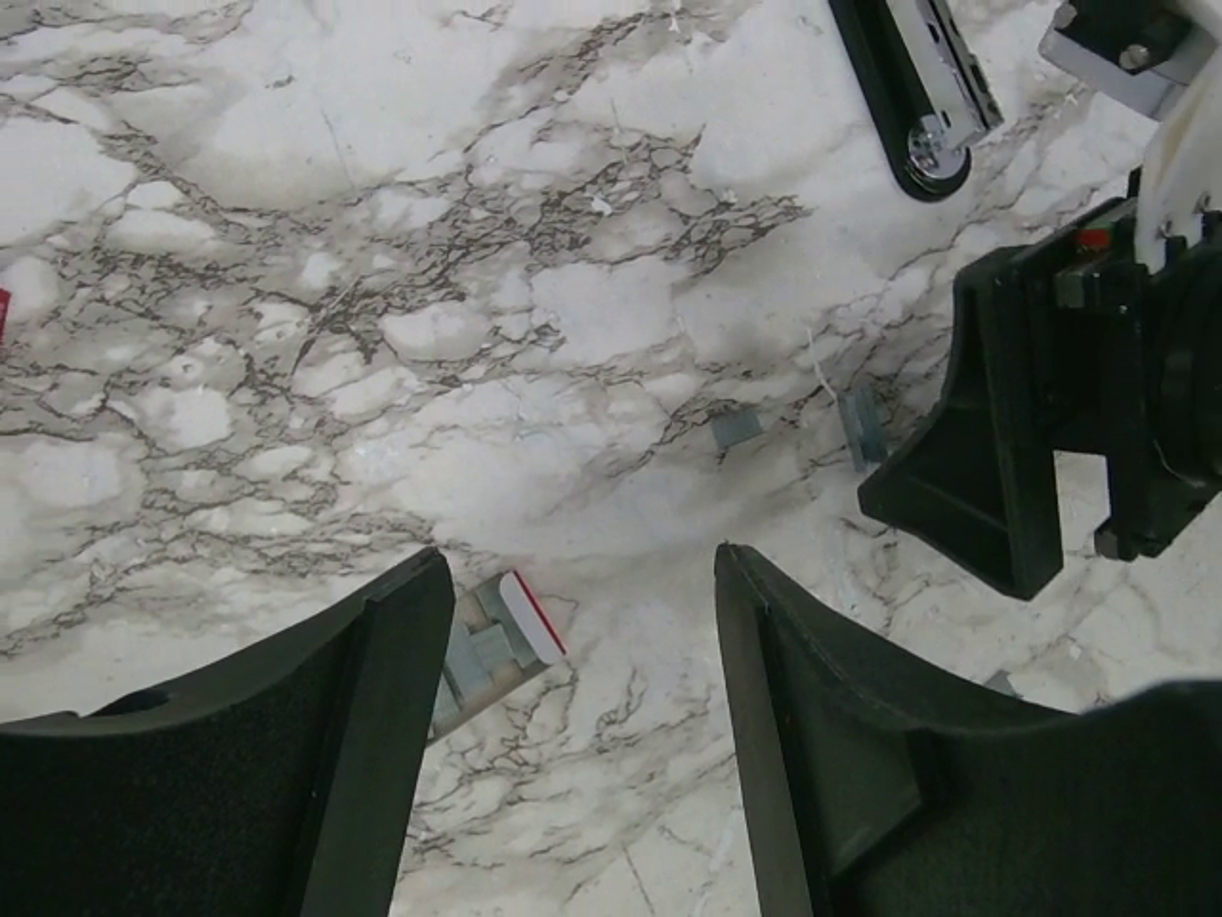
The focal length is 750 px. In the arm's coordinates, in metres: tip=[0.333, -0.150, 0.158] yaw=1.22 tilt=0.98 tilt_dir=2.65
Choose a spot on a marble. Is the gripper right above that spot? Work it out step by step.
Marble: at (379, 277)
Spot straight below the gripper: (521, 548)
Error right in the image ~ -0.054 m
Error up in the image ~ 0.103 m
Image right, in the arm's axes = (cos(yaw), sin(yaw)) = (cos(1.22), sin(1.22)) = (0.344, 0.939)
Image up, in the arm's axes = (-sin(yaw), cos(yaw)) = (-0.939, 0.344)
Move = error right * image right + error up * image up = -0.054 * (0.344, 0.939) + 0.103 * (-0.939, 0.344) = (-0.115, -0.015) m
Goal = tip + move = (0.333, -0.150) + (-0.115, -0.015) = (0.218, -0.165) m
Distance to move = sqrt((-0.115)**2 + (-0.015)**2) = 0.116 m
Lined up (within 0.02 m)? 0.116 >= 0.02, so no
